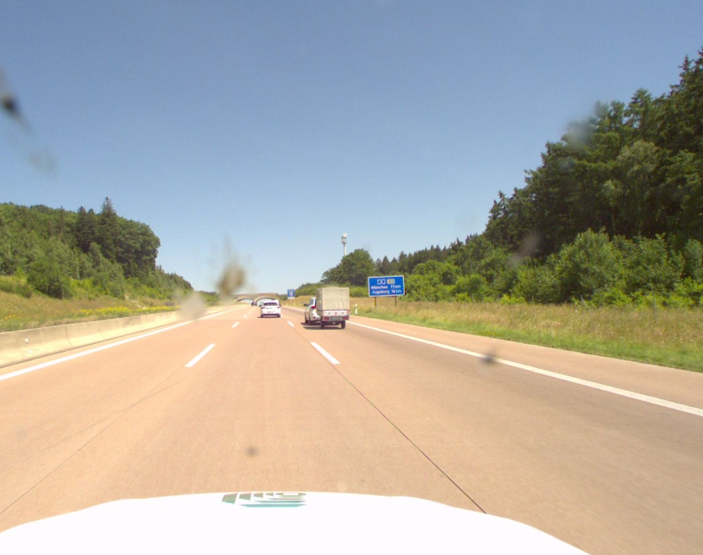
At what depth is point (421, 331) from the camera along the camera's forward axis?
79.8 ft

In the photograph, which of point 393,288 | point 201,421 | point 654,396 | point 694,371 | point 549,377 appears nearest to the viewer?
point 201,421

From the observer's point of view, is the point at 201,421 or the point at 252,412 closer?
the point at 201,421

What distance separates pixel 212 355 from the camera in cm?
1394

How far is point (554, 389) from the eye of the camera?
912cm

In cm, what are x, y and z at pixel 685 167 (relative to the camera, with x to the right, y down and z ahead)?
(2706, -898, 4998)

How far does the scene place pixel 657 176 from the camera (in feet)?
222

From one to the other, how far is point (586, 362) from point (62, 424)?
11.0 metres

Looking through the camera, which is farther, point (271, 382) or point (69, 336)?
point (69, 336)

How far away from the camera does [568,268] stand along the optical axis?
51.5m

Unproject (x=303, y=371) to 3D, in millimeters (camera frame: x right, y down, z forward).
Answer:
(-1098, 1968, 10837)

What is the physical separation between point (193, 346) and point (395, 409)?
445 inches

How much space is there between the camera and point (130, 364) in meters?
11.9

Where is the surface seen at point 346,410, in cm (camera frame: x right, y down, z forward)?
(-14, 180, 714)

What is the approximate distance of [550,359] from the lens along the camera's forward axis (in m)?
13.3

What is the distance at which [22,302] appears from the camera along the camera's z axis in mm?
63877

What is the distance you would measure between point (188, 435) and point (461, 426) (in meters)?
3.19

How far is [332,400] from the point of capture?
785cm

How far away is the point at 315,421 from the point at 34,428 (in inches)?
135

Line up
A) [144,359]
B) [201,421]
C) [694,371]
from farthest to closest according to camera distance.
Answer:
[144,359] → [694,371] → [201,421]

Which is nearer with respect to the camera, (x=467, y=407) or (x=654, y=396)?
(x=467, y=407)

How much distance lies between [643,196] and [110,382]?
67.3 meters

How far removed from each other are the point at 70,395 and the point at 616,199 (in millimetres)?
78666
